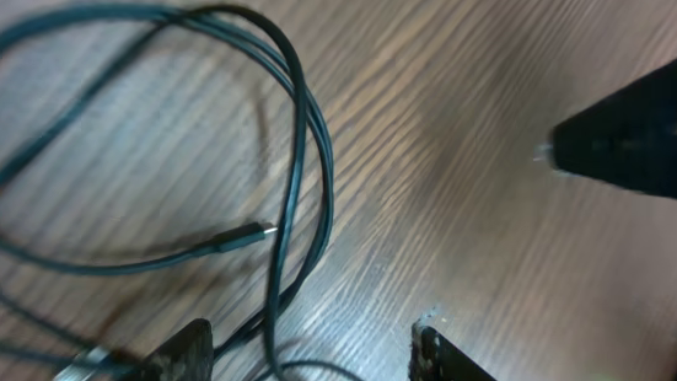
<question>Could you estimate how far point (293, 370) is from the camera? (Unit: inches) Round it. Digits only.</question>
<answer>8</answer>
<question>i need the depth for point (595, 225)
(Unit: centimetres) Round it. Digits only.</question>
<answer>30</answer>
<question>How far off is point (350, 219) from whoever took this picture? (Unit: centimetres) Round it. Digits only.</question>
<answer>22</answer>
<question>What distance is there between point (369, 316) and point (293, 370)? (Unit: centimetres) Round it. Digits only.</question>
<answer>5</answer>
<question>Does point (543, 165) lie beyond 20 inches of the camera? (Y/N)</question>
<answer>N.</answer>
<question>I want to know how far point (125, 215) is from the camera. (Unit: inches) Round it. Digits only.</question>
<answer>7</answer>
